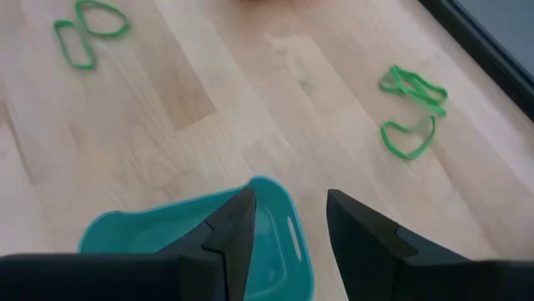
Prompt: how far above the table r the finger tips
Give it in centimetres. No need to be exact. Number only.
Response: 15

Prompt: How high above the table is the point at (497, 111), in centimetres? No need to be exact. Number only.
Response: 0

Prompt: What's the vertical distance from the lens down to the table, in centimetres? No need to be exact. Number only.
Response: 26

